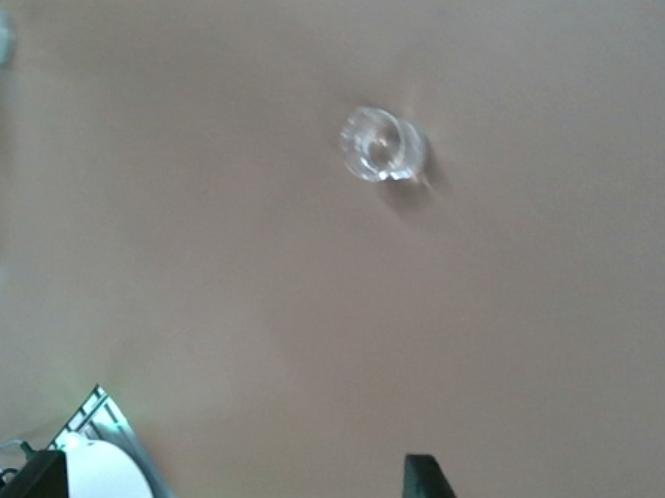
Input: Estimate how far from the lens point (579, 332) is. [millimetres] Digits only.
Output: 416
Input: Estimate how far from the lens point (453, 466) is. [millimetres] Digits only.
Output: 465
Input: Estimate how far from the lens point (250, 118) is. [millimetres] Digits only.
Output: 518
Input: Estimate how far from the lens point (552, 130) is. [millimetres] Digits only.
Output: 410
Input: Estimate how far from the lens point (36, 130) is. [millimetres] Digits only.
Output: 651
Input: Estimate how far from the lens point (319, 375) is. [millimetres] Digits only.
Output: 512
